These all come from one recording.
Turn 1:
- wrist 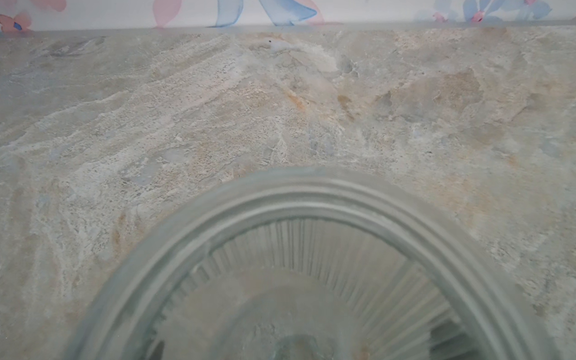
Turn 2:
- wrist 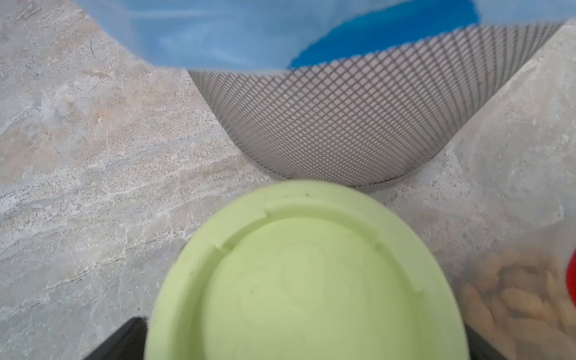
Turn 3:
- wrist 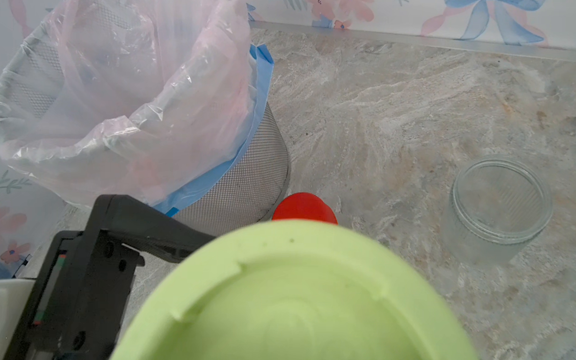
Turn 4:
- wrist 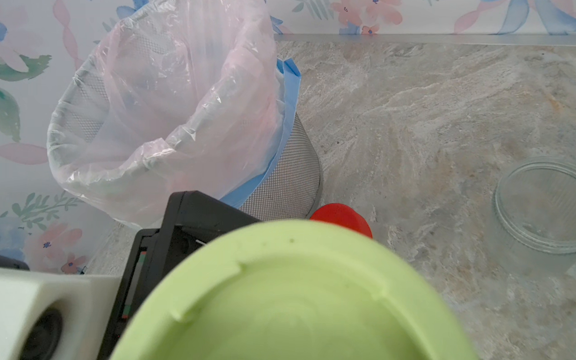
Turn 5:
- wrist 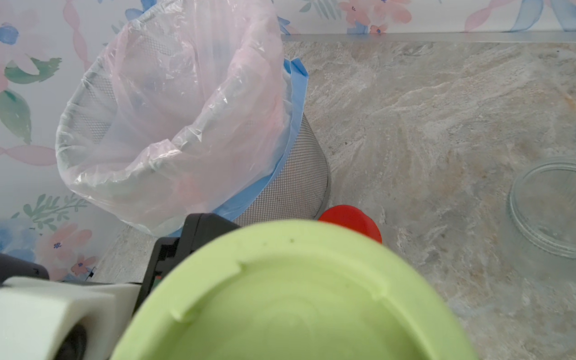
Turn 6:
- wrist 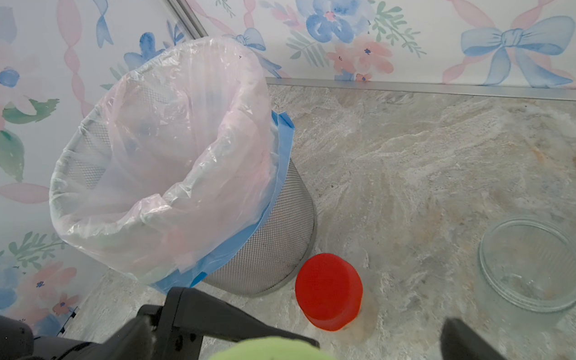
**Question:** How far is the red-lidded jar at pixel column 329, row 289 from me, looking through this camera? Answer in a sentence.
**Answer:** Measured from the camera, the red-lidded jar at pixel column 329, row 289 is 327 millimetres away.

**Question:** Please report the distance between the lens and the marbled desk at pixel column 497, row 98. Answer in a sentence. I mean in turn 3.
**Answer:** The distance between the lens and the marbled desk at pixel column 497, row 98 is 454 millimetres.

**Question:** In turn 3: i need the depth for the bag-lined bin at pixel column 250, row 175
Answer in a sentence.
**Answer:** From where the picture was taken, the bag-lined bin at pixel column 250, row 175 is about 389 millimetres away.

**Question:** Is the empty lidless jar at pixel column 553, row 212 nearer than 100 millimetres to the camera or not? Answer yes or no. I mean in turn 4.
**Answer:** no

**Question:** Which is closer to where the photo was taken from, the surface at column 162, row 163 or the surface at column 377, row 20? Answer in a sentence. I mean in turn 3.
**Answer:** Of the surface at column 162, row 163 and the surface at column 377, row 20, the shallower in depth is the surface at column 162, row 163.

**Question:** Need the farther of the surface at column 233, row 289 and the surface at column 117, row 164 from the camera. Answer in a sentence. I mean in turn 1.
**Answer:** In terms of distance to the camera, between the surface at column 233, row 289 and the surface at column 117, row 164 the larger belongs to the surface at column 117, row 164.

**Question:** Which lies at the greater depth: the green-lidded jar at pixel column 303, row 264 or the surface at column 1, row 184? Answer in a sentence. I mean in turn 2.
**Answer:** Of the green-lidded jar at pixel column 303, row 264 and the surface at column 1, row 184, the camera is farther from the surface at column 1, row 184.

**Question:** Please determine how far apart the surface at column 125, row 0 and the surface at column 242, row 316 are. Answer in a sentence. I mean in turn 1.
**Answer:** The distance separating the surface at column 125, row 0 and the surface at column 242, row 316 is roughly 344 millimetres.

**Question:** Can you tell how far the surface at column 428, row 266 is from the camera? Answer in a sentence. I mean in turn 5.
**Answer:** By my estimate, the surface at column 428, row 266 is 387 millimetres from the camera.

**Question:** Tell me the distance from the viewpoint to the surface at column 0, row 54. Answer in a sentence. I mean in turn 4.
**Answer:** The surface at column 0, row 54 lies at roughly 523 millimetres from the camera.

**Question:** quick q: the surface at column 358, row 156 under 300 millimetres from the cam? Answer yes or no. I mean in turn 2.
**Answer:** yes

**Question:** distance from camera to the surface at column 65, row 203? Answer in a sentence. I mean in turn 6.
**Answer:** Seen from the camera, the surface at column 65, row 203 lies at a depth of 338 millimetres.

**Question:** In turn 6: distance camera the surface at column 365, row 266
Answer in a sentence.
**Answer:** The distance from the camera to the surface at column 365, row 266 is 454 millimetres.

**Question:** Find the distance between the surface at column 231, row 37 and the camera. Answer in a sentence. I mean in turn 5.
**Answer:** The range from the camera to the surface at column 231, row 37 is 406 millimetres.

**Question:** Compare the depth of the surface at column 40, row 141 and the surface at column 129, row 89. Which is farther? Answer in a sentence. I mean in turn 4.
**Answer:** Of the surface at column 40, row 141 and the surface at column 129, row 89, the one farther from the camera is the surface at column 40, row 141.

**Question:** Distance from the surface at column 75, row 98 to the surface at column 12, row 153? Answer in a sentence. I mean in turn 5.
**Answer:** Going straight from the surface at column 12, row 153 to the surface at column 75, row 98 covers 295 millimetres.

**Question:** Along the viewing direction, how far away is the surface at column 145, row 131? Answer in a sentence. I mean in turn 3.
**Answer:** Along the camera's viewing axis, the surface at column 145, row 131 is 237 millimetres out.

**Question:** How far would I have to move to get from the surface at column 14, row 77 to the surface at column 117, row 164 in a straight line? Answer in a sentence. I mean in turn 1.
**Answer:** The distance from the surface at column 14, row 77 to the surface at column 117, row 164 is 166 millimetres.

